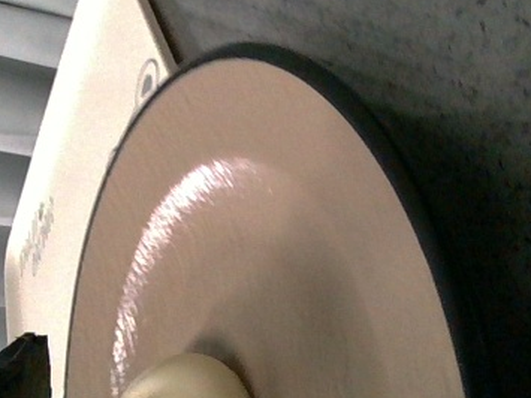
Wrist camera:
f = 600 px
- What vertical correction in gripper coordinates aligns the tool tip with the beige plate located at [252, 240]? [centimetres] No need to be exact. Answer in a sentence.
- The TCP, moving up or down in the gripper frame to center on the beige plate located at [252, 240], needs to go 4 centimetres down.
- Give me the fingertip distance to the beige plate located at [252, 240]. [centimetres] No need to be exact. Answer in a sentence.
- The beige plate located at [252, 240] is located 10 centimetres from the end effector's fingertips.
